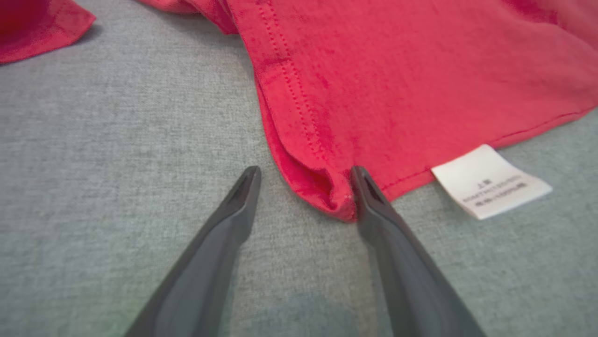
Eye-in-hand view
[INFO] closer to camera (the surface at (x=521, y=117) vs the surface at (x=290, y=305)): The surface at (x=290, y=305).
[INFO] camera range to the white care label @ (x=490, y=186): 83 millimetres.
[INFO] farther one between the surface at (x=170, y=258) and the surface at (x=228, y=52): The surface at (x=228, y=52).
